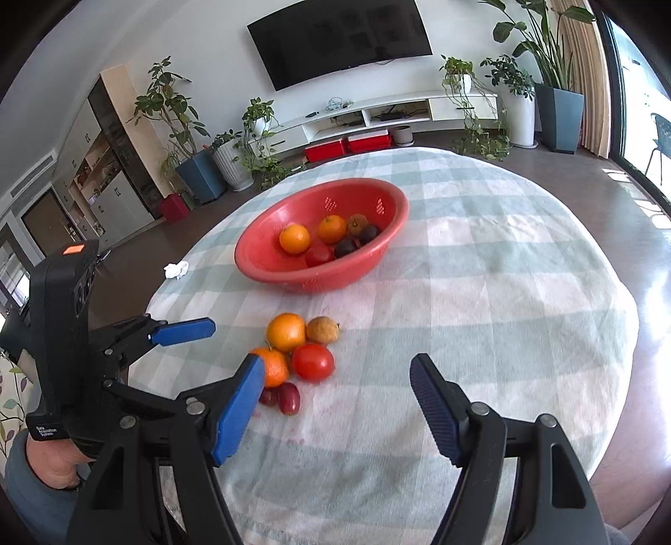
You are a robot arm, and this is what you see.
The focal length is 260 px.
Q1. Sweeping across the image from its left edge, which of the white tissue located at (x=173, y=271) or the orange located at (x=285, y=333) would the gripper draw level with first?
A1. the white tissue

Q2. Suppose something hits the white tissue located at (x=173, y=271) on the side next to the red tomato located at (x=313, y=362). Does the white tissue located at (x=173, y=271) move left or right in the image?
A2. left

